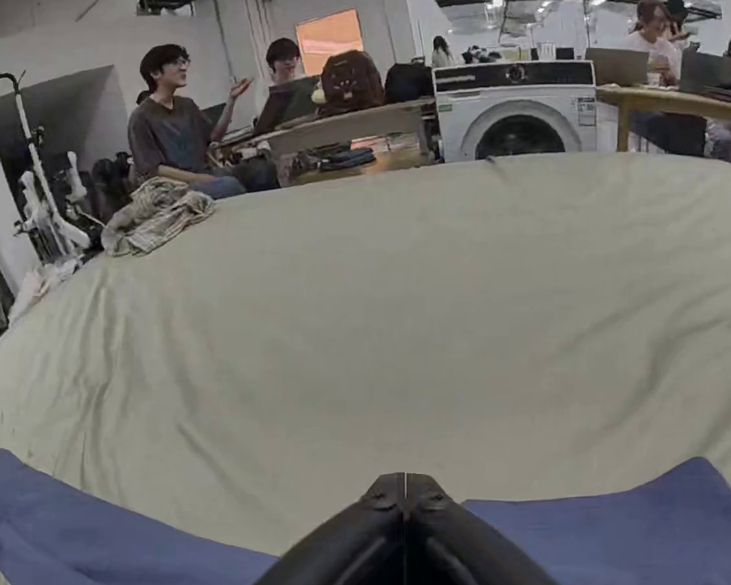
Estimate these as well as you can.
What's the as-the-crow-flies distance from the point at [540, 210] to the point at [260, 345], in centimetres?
about 44.7cm

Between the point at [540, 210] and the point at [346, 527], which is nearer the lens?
the point at [346, 527]

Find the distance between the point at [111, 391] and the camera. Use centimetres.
about 36.2cm

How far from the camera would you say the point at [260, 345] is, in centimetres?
about 37.5cm

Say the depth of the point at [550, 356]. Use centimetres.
about 26.4cm

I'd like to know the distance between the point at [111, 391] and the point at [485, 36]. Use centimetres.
about 813.8cm

